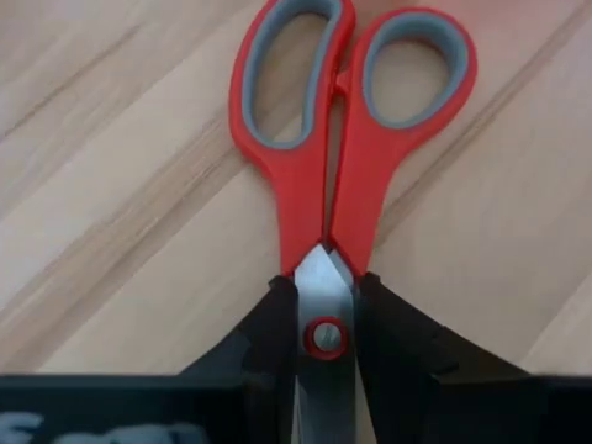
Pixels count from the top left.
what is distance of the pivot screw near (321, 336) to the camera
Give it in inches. About 3.9 inches
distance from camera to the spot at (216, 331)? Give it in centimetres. About 10.8 centimetres
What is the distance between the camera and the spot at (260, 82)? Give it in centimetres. About 12.9 centimetres
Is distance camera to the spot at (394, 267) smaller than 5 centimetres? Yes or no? No
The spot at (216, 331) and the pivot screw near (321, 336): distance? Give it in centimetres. About 3.0 centimetres
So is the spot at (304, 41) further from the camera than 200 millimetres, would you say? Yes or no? No
